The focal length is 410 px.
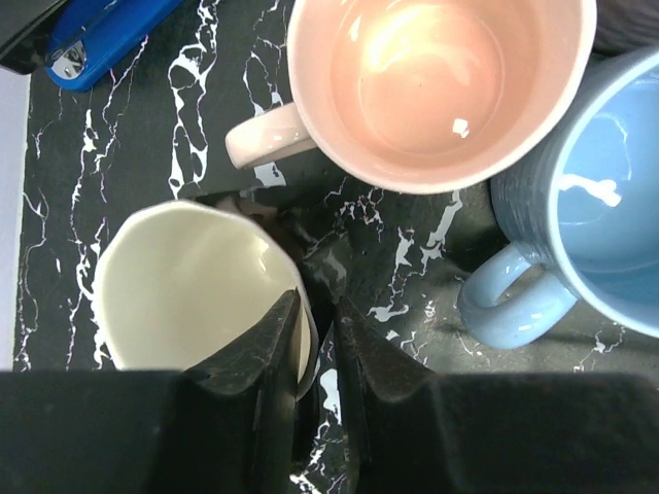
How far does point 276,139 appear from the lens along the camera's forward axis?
0.148m

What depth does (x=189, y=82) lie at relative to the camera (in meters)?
0.233

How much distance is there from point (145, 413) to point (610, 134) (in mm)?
219

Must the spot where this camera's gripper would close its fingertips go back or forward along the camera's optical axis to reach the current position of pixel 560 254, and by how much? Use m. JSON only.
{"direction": "back", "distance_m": 0.024}

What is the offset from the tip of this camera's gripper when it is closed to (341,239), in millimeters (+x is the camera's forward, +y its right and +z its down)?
(67, 12, -25)

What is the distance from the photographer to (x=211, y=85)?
230mm

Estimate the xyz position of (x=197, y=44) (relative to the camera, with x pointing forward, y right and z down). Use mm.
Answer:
(226, -71, -116)

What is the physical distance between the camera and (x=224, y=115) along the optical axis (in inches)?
9.13

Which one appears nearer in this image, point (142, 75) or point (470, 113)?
point (470, 113)

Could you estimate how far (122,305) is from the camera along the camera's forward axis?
5.74 inches

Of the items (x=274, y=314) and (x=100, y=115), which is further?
(x=100, y=115)

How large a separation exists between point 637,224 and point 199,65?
241 mm

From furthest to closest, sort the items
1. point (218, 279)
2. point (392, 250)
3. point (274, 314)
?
point (392, 250), point (218, 279), point (274, 314)

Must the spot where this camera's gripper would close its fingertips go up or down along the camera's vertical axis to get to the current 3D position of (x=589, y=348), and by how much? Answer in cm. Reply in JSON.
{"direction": "down", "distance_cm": 3.3}

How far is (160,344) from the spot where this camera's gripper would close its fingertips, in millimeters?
64

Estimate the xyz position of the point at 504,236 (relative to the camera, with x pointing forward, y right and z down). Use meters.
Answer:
(0.209, 0.094, -0.007)

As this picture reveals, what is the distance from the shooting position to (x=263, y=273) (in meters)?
0.189

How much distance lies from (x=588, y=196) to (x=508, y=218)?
0.052 metres

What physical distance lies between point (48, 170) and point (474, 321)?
0.285 metres

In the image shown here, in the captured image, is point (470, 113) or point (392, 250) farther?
point (392, 250)

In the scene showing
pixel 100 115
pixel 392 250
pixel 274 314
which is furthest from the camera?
pixel 100 115

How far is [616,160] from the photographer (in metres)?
0.184

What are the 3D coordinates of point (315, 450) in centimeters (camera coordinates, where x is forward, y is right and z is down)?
(27.2, -0.4, 13.6)

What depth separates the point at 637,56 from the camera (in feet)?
0.372

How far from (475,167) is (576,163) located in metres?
0.096

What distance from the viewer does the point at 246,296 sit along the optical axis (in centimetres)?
18.3

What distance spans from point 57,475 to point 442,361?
22.8 cm
